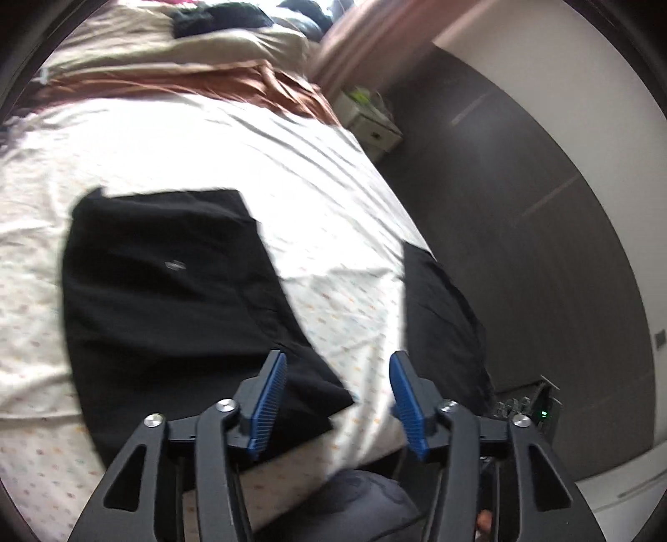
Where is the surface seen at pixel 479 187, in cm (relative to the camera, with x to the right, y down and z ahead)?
(79.8, -56.1, 117.3)

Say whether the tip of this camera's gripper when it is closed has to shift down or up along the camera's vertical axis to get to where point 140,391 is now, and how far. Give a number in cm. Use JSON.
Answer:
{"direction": "down", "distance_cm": 5.5}

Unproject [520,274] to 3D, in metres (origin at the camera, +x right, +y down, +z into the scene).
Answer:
(0.956, -0.077, 1.073)

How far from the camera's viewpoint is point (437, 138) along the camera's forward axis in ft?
4.22

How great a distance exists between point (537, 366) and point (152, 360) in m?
1.54

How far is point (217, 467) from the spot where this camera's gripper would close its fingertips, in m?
0.09

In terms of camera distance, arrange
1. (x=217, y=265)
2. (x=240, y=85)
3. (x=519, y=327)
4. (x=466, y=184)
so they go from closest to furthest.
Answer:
(x=217, y=265), (x=240, y=85), (x=519, y=327), (x=466, y=184)

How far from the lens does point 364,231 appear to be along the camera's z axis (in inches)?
20.40

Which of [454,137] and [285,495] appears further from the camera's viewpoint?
[454,137]

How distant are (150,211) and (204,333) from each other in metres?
0.17

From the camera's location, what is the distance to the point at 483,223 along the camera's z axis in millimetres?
1189

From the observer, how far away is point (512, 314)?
3.663ft

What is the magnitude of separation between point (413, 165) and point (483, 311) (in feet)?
3.21

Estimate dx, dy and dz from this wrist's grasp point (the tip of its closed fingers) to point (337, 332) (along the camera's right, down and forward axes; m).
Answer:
(0.004, 0.025, 0.215)

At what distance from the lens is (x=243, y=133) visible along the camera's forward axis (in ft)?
1.53

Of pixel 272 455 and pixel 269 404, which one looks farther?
pixel 272 455

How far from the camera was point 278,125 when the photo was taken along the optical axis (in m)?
0.55

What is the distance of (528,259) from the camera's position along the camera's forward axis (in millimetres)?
1030

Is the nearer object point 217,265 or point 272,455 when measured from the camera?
point 272,455

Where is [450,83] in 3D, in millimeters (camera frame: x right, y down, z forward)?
(745, -1333, 1125)

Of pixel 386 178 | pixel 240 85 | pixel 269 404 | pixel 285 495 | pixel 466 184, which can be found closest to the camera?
pixel 269 404

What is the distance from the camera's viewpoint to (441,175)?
1325 millimetres

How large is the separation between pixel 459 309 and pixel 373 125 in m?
1.25

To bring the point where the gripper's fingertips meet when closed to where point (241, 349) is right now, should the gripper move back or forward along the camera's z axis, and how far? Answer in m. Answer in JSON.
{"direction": "forward", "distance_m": 0.110}

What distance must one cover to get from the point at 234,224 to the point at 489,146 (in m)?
1.45

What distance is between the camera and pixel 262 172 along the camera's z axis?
1.444 feet

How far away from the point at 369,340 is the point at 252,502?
272mm
